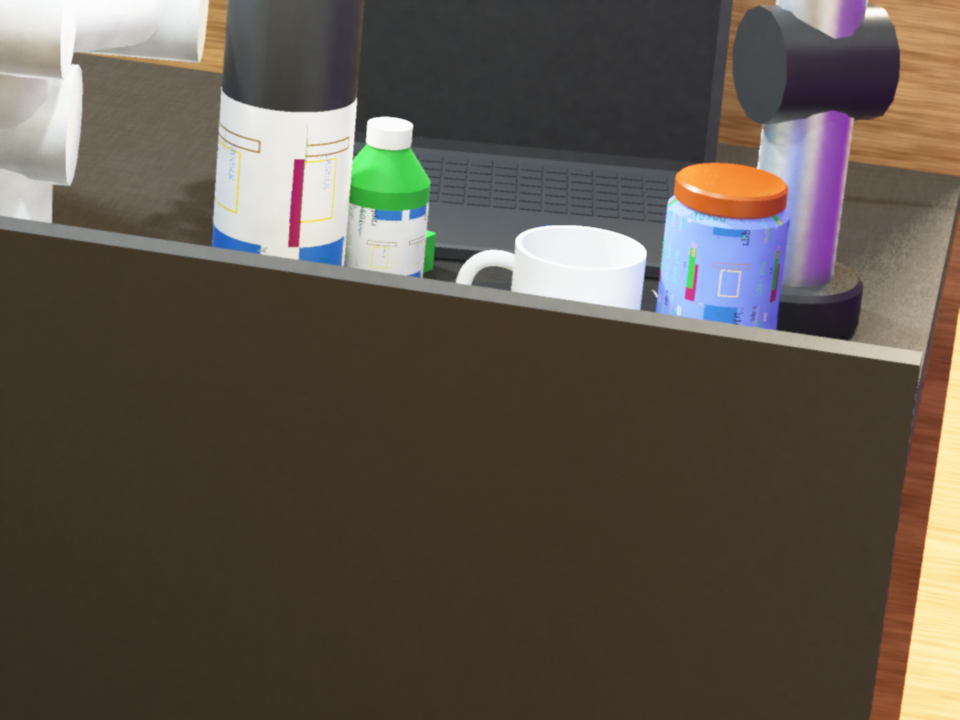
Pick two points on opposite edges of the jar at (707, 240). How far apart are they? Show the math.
Physical size ≈ 7.7 cm
Edge pixels: (664, 235), (785, 251)
Size in pixels = √((785 − 664)² + (251 − 235)²) = 122 px
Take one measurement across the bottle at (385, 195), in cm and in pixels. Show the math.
Physical size ≈ 5.3 cm
Edge pixels: (349, 193), (428, 199)
Size in pixels = √((428 − 349)² + (199 − 193)²) = 79 px
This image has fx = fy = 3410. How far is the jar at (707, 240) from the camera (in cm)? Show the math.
Depth = focal length × physical size / size in pixels = 3410 × 7.7 / 122 = 215.2 cm
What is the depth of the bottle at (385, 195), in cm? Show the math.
Depth = focal length × physical size / size in pixels = 3410 × 5.3 / 79 = 228.8 cm
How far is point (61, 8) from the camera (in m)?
1.996
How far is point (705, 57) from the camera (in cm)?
258.9
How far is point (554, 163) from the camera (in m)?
2.603
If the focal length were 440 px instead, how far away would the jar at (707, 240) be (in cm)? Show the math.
Depth = focal length × physical size / size in pixels = 440 × 7.7 / 122 = 27.8 cm
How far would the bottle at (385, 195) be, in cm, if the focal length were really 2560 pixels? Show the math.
Depth = focal length × physical size / size in pixels = 2560 × 5.3 / 79 = 171.7 cm
